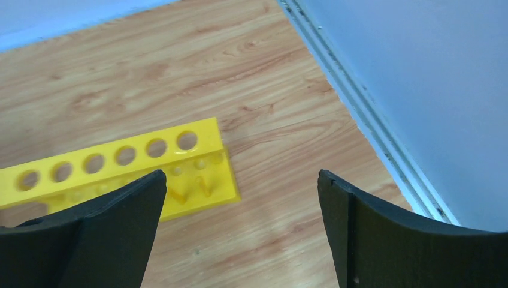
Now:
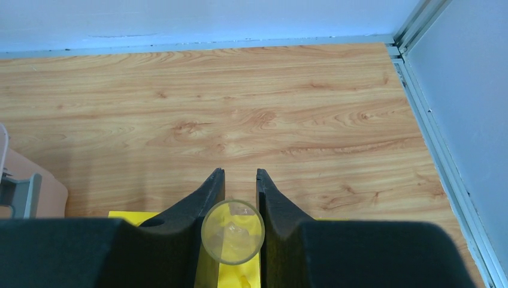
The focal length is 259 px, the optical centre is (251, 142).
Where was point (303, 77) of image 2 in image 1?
[189, 26]
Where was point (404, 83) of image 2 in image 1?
[288, 8]
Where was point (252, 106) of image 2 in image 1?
[144, 63]
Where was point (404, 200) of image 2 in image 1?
[297, 103]
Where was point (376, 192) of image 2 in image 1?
[271, 104]
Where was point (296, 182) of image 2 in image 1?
[196, 115]
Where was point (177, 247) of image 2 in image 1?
on the gripper
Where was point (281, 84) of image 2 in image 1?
[169, 38]
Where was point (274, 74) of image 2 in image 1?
[161, 30]
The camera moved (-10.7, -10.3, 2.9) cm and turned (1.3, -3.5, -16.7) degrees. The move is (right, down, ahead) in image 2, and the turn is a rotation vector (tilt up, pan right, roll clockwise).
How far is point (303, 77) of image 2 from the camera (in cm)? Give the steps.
In image 1: (189, 26)
Lens distortion: small
Corrected for the turn = (189, 26) rotated by (-1.3, 3.5, 16.7) degrees = (240, 24)
Disparity in x = 240 - 303 = -63 px
Pixels from centre = 240 - 251 = -11 px
Depth = (focal length × move right - pixels from centre × move ahead) / disparity = (259 × (-10.7) - (-11) × 2.9) / (-63) = (-2771.3 - (-31.9)) / (-63) = -2739.4 / (-63) = 43.5 cm
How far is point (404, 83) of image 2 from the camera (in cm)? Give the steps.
In image 1: (288, 8)
Lens distortion: small
Corrected for the turn = (288, 8) rotated by (-1.3, 3.5, 16.7) degrees = (340, 32)
Disparity in x = 340 - 404 = -64 px
Pixels from centre = 340 - 251 = 89 px
Depth = (focal length × move right - pixels from centre × move ahead) / disparity = (259 × (-10.7) - 89 × 2.9) / (-64) = (-2771.3 - 258.1) / (-64) = -3029.4 / (-64) = 47.3 cm
